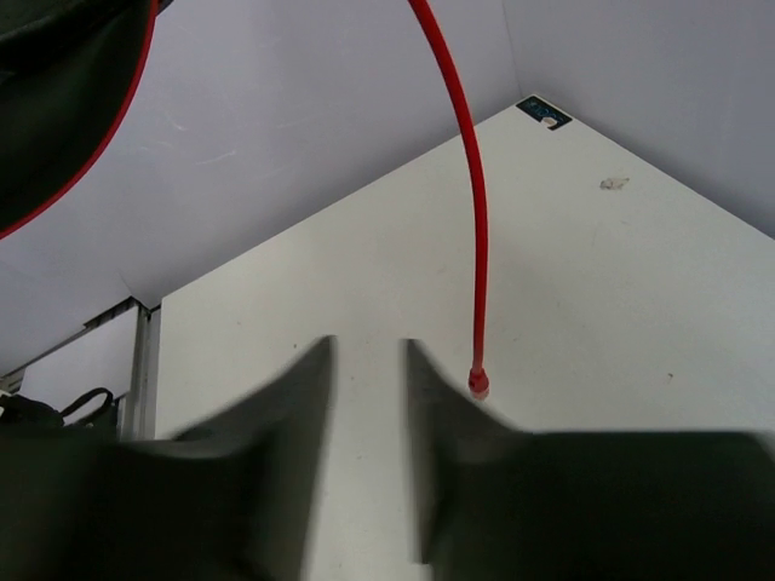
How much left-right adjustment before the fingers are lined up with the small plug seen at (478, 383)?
The side offset from the fingertips to the small plug seen at (478, 383) works out to 9.5 cm right.
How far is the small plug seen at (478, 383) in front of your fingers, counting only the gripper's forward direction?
Along the gripper's pointing direction, the small plug seen at (478, 383) lies ahead of the fingertips by 14.8 cm.
